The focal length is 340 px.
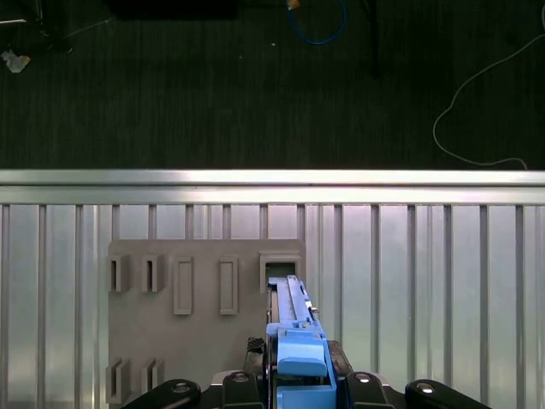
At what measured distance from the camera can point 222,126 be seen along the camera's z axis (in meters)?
1.198

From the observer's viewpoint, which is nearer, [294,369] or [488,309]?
[294,369]

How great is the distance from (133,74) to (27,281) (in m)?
1.021

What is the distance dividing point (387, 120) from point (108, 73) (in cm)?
99.9

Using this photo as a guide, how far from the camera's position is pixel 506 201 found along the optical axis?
367 mm

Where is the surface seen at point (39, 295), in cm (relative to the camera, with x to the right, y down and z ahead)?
(-25.0, 9.8, 36.1)

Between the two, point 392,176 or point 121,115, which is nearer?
point 392,176

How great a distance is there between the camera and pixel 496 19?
1229 mm

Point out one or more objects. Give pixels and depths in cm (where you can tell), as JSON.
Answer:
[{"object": "rectangular socket", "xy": [281, 271], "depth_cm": 35.1}, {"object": "fixture plate", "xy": [196, 334], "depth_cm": 35.0}, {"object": "disk", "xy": [294, 317]}]

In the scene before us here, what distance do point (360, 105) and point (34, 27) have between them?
109.5cm

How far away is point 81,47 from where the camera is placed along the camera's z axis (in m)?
1.194

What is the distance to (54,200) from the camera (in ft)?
1.191

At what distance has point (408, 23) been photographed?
1.219 m

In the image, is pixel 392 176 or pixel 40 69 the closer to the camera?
pixel 392 176

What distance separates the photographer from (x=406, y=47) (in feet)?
3.989

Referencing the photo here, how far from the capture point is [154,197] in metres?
0.364

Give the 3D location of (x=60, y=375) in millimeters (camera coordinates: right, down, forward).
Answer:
(-227, 184, 359)

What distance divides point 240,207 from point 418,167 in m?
1.020
